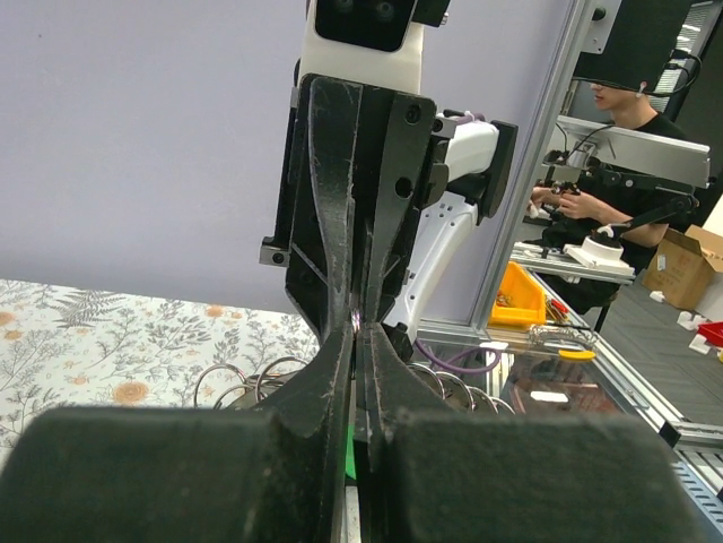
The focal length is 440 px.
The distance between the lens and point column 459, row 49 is 26.5 in.
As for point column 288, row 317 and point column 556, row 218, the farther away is point column 556, row 218.
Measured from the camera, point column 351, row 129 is 7.3 in away.
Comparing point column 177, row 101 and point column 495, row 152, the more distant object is point column 177, row 101.
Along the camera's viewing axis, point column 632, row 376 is 32.2 in out.
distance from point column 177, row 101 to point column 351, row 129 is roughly 23.8 in
